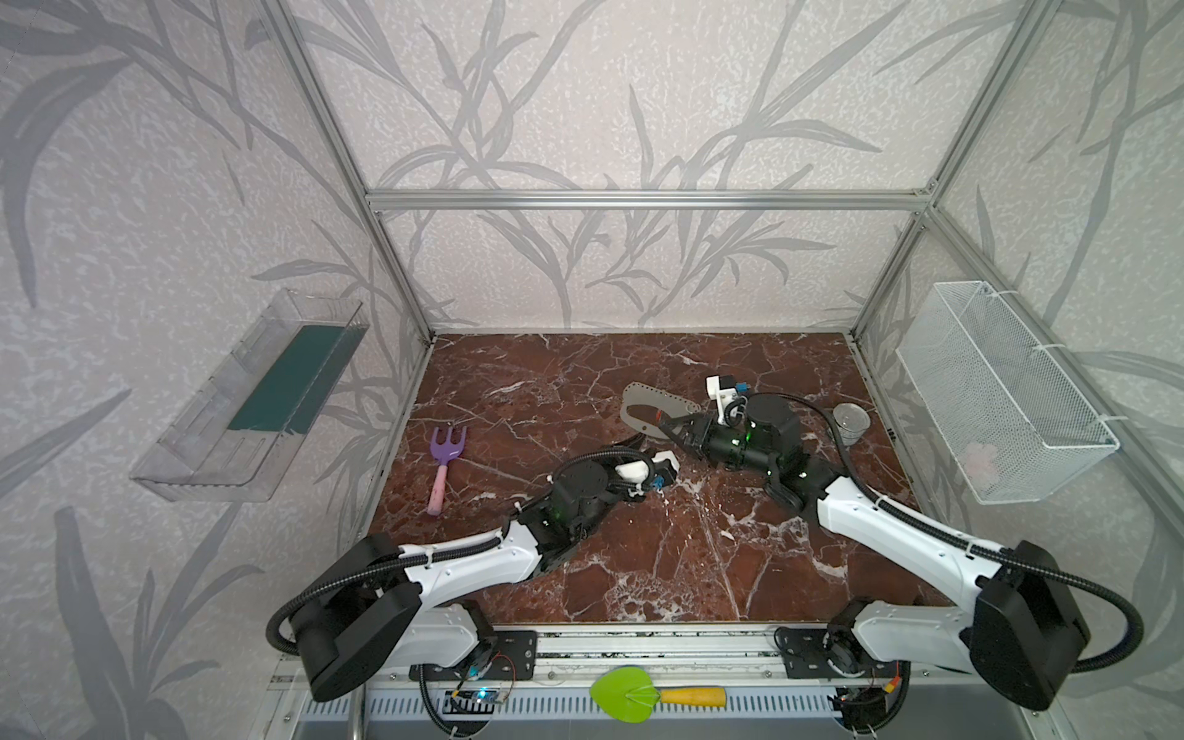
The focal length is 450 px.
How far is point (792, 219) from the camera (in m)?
1.035
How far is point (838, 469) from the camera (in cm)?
59.7
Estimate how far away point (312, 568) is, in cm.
83.1
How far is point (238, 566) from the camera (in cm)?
68.0
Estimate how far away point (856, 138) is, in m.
0.894
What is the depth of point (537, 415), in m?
1.065
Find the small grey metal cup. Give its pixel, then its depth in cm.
(850, 417), 99.2 cm
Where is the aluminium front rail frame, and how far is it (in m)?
(565, 648), 0.774 m
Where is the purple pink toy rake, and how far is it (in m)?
(449, 449), 0.994 m
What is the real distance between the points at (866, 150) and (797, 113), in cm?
17.2
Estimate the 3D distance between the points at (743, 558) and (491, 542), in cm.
52.0
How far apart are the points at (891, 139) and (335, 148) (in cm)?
107.2
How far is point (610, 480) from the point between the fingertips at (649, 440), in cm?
12.5
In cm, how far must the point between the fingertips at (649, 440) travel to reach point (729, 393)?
16.1
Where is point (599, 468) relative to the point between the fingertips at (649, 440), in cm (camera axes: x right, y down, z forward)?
-7.8, 1.3, -16.7
